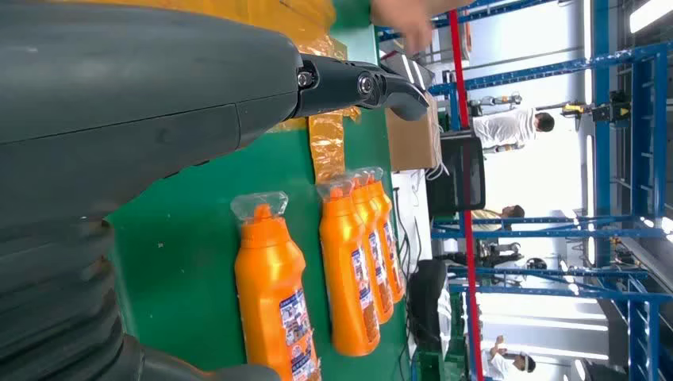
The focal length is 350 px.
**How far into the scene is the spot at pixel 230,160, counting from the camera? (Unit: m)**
~0.431 metres

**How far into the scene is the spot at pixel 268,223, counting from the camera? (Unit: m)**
~0.417 metres

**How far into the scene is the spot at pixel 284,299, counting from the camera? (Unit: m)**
~0.417 metres

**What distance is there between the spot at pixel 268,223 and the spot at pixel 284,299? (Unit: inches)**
~3.7 inches

